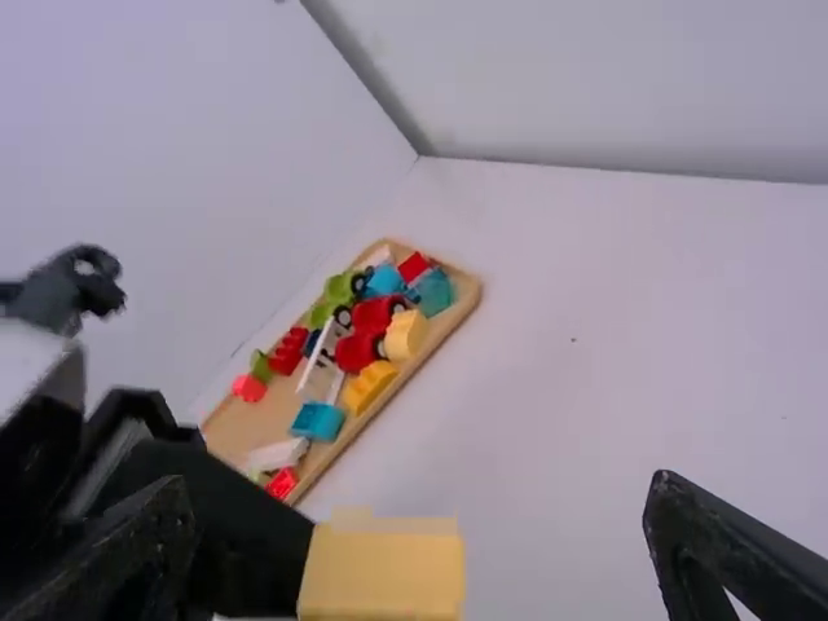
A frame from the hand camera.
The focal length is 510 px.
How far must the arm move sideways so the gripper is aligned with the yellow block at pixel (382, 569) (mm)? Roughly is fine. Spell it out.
seven millimetres left
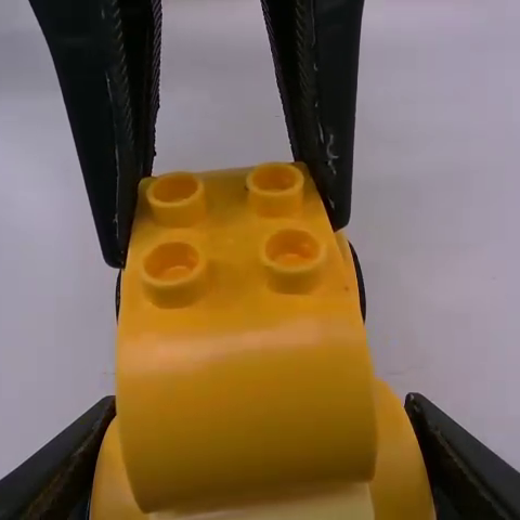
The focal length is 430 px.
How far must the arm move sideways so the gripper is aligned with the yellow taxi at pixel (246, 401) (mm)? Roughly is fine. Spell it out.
three millimetres left
